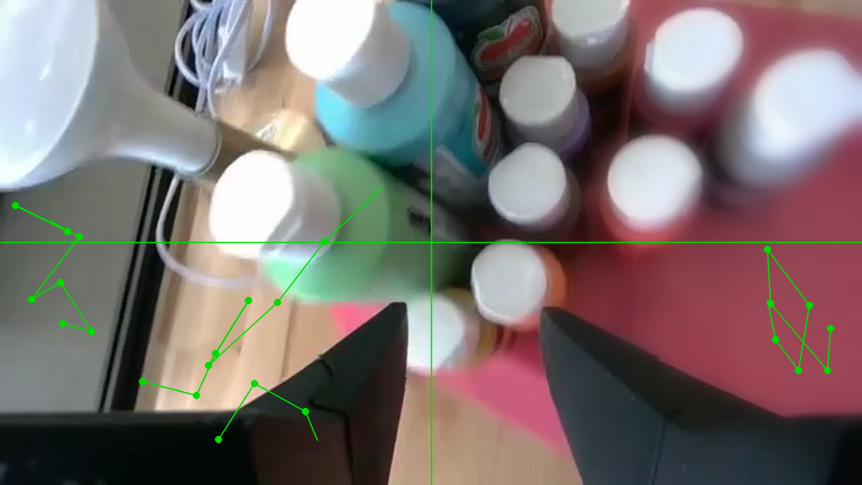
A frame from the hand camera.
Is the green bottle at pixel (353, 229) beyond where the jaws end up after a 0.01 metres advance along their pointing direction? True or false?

True.

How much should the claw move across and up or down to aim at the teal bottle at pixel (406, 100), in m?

0.019 to the left, 0.052 up

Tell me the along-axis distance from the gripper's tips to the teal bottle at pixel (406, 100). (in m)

0.038

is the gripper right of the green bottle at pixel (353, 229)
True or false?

True.

